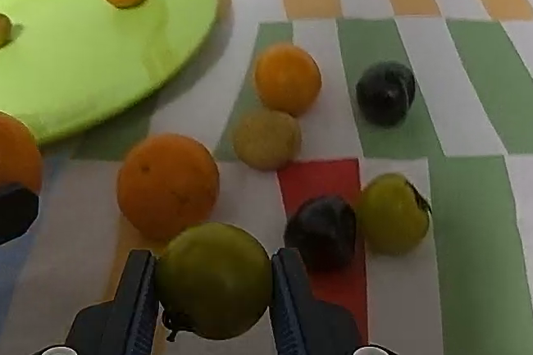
Does moving the tan fruit seen at (267, 138) rightward, as the camera sees it, eat into the gap between it and the yellow-green fruit seen at (392, 211)?
a. no
b. yes
b
Which way, rightward or leftward in the camera's view, must the tan fruit seen at (267, 138) be slid to knock into the yellow-green fruit seen at (392, 211)?
a. leftward
b. rightward
b
If this photo were printed on thin paper and viewed from the printed side, on which side would the plate seen at (75, 65) be: left or right?
a. right
b. left
b
